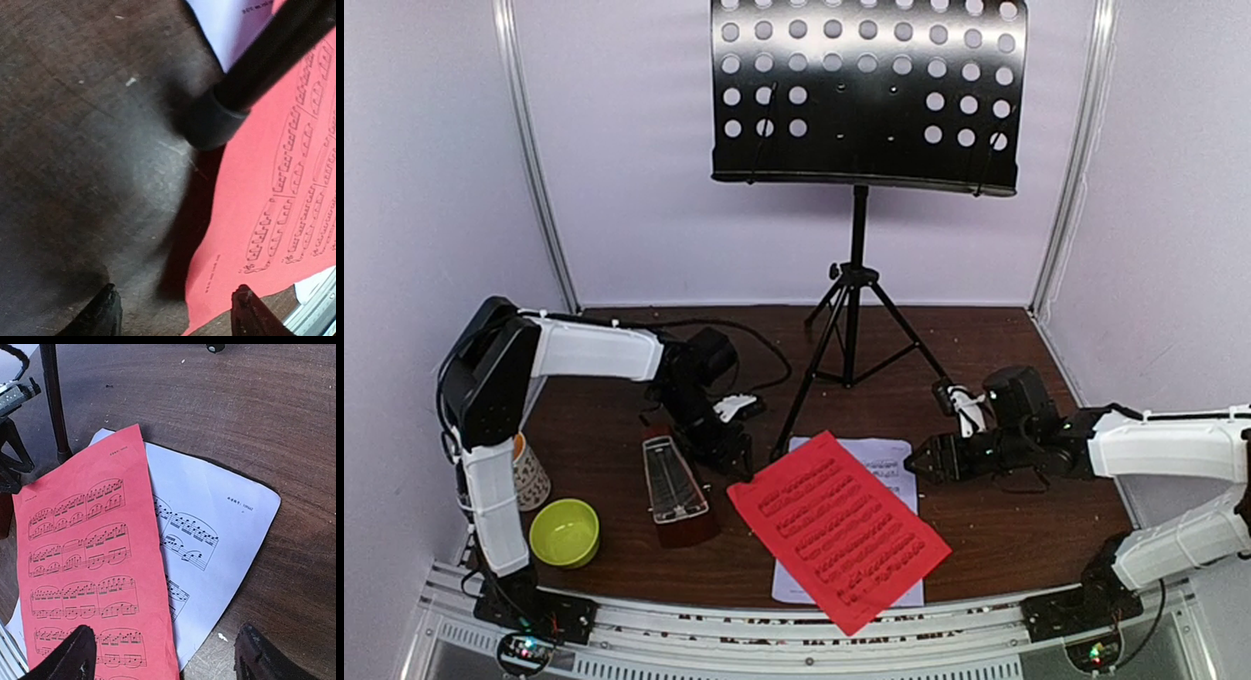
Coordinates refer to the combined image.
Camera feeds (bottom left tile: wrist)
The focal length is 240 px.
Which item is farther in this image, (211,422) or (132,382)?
(132,382)

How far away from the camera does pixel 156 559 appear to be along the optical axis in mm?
183

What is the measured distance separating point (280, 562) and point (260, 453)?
0.273 ft

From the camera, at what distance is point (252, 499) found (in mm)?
159

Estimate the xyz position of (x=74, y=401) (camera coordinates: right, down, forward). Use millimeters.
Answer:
(-136, -163, 305)

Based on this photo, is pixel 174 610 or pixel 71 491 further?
pixel 71 491

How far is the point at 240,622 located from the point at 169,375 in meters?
0.250

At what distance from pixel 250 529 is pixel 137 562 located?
93 millimetres

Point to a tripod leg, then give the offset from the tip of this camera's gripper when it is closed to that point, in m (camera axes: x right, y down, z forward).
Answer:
(52, 400), offset (-0.104, -0.157, 0.091)

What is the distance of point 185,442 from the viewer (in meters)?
0.203

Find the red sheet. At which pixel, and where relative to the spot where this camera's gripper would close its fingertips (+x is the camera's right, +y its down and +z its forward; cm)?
(80, 554), offset (-8.5, -1.2, 12.9)

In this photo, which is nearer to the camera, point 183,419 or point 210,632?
point 210,632

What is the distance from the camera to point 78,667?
0.241 ft

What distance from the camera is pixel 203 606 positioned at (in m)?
0.159

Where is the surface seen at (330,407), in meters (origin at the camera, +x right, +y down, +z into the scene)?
(0.135, -0.086, 0.152)

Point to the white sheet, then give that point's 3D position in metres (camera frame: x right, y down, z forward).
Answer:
[213, 512], at (0.032, 0.000, 0.169)

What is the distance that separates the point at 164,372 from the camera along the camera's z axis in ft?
0.786

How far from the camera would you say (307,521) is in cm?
14.4

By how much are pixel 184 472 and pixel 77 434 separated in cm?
16.7

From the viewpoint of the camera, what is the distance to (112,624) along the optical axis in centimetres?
18.5
